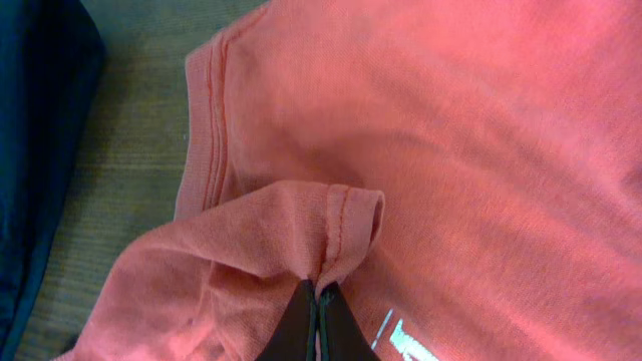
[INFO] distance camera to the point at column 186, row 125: 14.9cm
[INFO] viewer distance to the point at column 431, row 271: 10.7cm
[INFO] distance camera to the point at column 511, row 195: 10.0cm
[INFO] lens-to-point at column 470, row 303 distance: 10.3cm
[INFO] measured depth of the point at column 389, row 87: 11.3cm
